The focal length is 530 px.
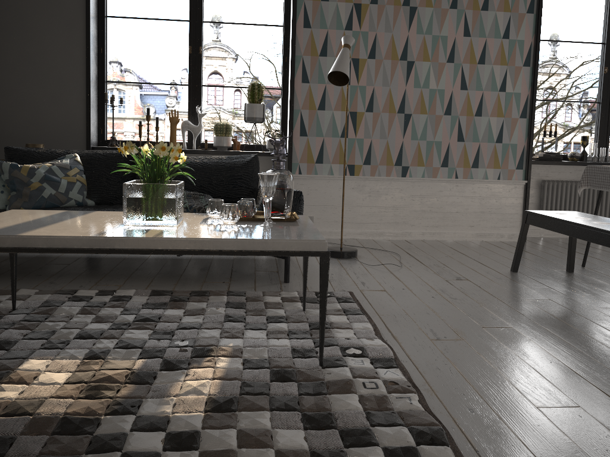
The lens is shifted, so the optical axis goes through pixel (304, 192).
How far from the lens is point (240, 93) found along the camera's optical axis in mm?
35126

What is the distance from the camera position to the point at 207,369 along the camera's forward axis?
193 cm

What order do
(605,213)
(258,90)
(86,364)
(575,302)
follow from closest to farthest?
1. (86,364)
2. (575,302)
3. (258,90)
4. (605,213)

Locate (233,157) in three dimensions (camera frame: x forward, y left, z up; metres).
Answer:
(3.83, 0.52, 0.26)

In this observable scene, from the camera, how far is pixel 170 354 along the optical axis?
2070 millimetres

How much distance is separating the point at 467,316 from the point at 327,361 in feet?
3.41

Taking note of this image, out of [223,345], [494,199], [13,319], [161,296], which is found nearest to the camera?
[223,345]

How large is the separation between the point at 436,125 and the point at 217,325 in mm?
3279

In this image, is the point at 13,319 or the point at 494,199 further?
the point at 494,199

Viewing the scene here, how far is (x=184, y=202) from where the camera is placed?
335 centimetres

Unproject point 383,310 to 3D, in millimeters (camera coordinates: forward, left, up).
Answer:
(2785, -417, -626)

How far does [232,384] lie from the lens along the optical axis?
71.8 inches

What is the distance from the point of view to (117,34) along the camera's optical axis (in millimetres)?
34041

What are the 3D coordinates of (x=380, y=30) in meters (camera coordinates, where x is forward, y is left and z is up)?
(4.85, -0.69, 1.49)

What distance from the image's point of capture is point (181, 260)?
3822 mm

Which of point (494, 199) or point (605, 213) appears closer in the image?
point (494, 199)

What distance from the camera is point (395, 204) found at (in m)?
5.01

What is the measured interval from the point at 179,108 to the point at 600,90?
31888 millimetres

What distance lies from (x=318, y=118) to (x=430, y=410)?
3469mm

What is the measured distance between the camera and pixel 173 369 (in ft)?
6.39

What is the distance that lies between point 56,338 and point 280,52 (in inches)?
1352

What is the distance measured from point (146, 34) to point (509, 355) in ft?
117
